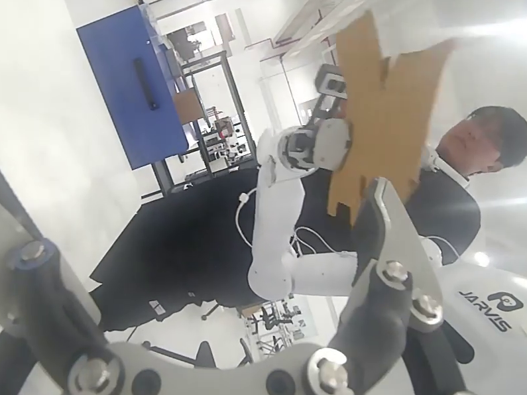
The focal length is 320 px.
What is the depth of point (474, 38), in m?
4.420
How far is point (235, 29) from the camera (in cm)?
728.0
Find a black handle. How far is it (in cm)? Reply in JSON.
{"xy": [137, 63], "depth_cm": 81.3}
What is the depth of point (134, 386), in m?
0.056
